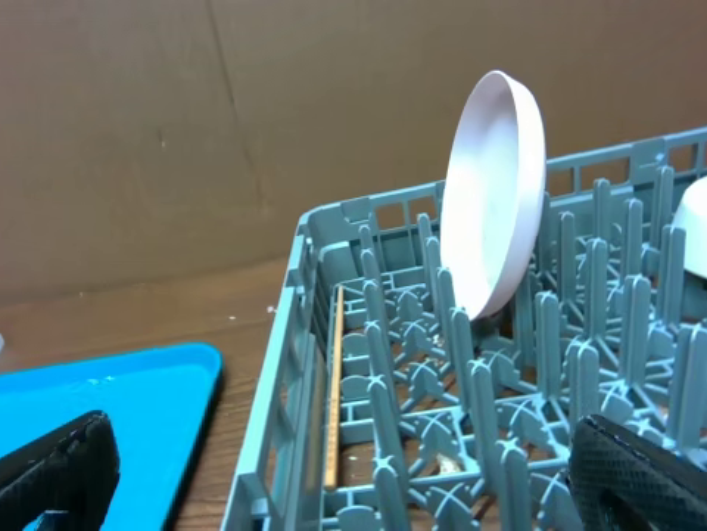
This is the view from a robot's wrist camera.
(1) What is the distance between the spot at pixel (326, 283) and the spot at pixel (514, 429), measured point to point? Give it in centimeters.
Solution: 25
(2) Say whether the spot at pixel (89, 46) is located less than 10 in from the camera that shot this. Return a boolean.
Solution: false
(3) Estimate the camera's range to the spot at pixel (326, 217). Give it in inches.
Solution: 19
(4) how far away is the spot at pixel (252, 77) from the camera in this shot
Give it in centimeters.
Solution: 55
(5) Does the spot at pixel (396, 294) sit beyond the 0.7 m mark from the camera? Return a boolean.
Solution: false
